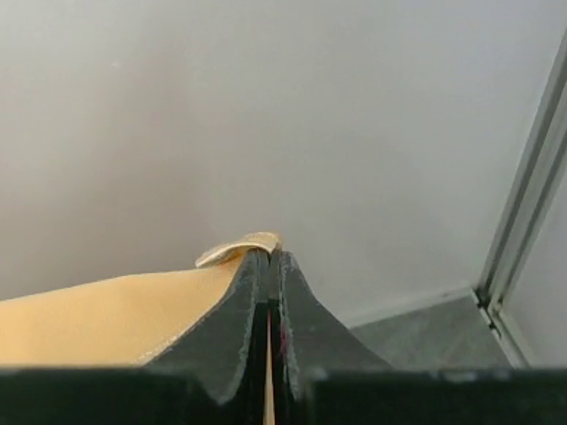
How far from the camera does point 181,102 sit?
405mm

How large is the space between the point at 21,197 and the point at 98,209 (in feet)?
0.19

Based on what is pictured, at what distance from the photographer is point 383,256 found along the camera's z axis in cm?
61.3

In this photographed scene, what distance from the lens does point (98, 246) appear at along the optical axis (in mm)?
488

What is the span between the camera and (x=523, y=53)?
45.4 centimetres

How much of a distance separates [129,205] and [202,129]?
9.3 centimetres

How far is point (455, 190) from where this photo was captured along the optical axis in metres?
0.56

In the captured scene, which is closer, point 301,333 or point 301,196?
point 301,333

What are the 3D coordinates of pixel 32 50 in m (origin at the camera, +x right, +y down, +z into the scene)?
(-0.156, -0.101, 0.347)

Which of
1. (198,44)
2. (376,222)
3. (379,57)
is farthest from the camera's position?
(376,222)

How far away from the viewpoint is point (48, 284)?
50.7 centimetres

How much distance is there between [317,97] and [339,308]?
30.9cm

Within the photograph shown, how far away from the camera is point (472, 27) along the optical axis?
0.42 meters

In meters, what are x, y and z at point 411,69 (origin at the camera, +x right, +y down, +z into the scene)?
(0.099, -0.111, 0.436)

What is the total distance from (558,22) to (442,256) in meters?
0.29

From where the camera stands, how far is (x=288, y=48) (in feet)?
1.29

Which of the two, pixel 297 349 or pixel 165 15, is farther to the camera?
pixel 165 15
